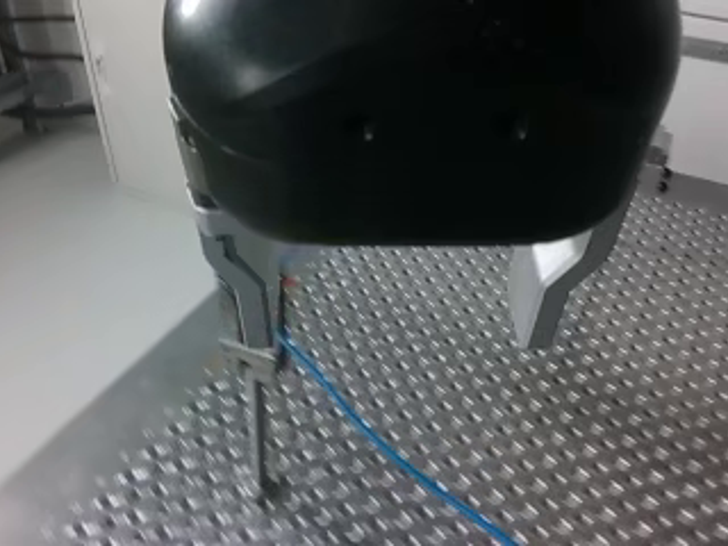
Q1. So which is further, the spot at pixel (692, 360) or the post at (260, 433)?
A1. The spot at pixel (692, 360) is the more distant one.

Q2. Depth to the spot at pixel (365, 351), please.
A2. The camera is 492 mm from the spot at pixel (365, 351).

Q3. Find the distance between the spot at pixel (410, 442) and the camera.
A3. Close to 431 mm.

